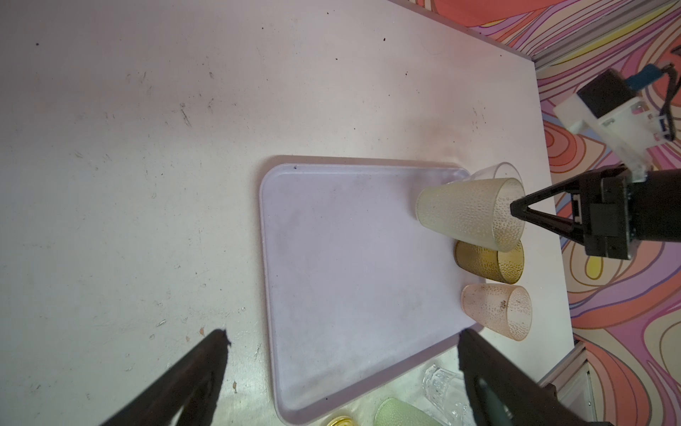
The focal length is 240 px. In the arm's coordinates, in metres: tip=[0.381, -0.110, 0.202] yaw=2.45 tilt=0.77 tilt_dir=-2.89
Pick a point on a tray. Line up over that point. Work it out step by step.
Tray: at (365, 280)
Where the gripper would land: (256, 282)
Offset right in the picture ≈ 0.140 m
Offset up in the picture ≈ -0.007 m
Picture right, in the arm's axes = (cos(yaw), sin(yaw)) = (cos(2.45), sin(2.45)) = (-0.770, 0.638)
Picture up, in the arm's axes = (-sin(yaw), cos(yaw)) = (-0.638, -0.770)
Move = offset right × picture right + offset up × picture up = 0.140 × (-0.770, 0.638) + (-0.007) × (-0.638, -0.770) = (-0.103, 0.095) m
New position = tip + move = (0.381, -0.110) + (-0.103, 0.095) = (0.278, -0.015) m
Distance to move = √((-0.103)² + 0.095²) = 0.140 m
Already lined up (within 0.02 m)? 0.140 ≥ 0.02, so no
